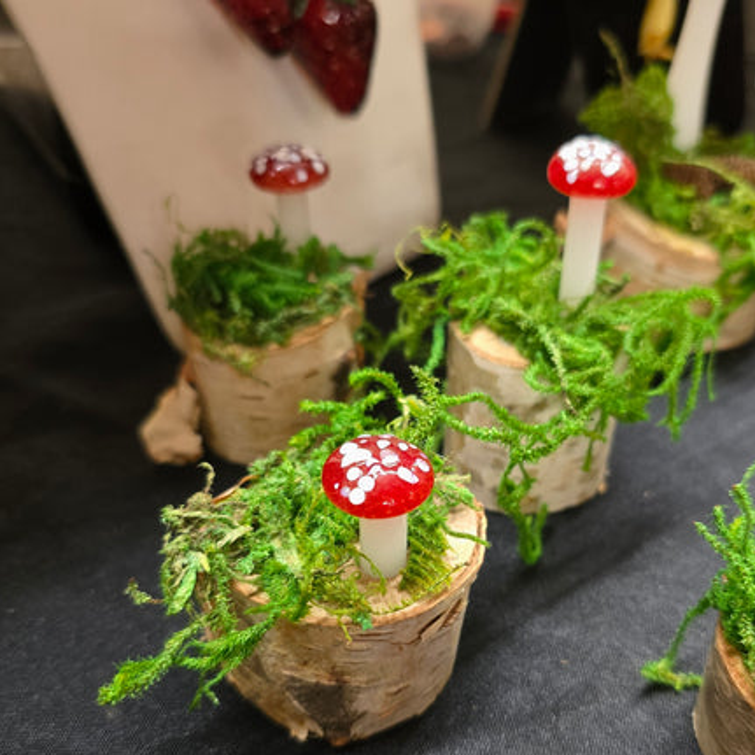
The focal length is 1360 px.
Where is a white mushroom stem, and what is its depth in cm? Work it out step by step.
Pixel: (582, 247)
Edges: (573, 302), (589, 198)
Size in the image = sqrt((589 - 573)**2 + (302 - 198)**2) = 105 px
Physical size ~ 2.5 cm
Distance from the camera = focal length * physical size / size in the image = 1360 * 2.5 / 105 = 32.4 cm
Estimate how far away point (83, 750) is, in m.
0.295
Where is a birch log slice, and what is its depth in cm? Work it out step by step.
Pixel: (365, 659)
Edges: (263, 712), (482, 559)
Size in the image = sqrt((482 - 263)**2 + (712 - 559)**2) = 267 px
Physical size ~ 5.6 cm
Distance from the camera = focal length * physical size / size in the image = 1360 * 5.6 / 267 = 28.5 cm
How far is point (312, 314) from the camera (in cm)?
34.8
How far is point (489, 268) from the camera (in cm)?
34.5
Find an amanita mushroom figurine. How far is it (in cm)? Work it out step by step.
Pixel: (587, 205)
Edges: (573, 300), (596, 137)
Size in the image = sqrt((596 - 573)**2 + (300 - 137)**2) = 165 px
Physical size ~ 3.8 cm
Distance from the camera = focal length * physical size / size in the image = 1360 * 3.8 / 165 = 31.3 cm
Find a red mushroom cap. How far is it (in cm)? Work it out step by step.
Pixel: (377, 477)
Edges: (323, 477), (433, 477)
Size in the image = 433 - 323 = 110 px
Physical size ~ 2.1 cm
Distance from the camera = focal length * physical size / size in the image = 1360 * 2.1 / 110 = 26.0 cm
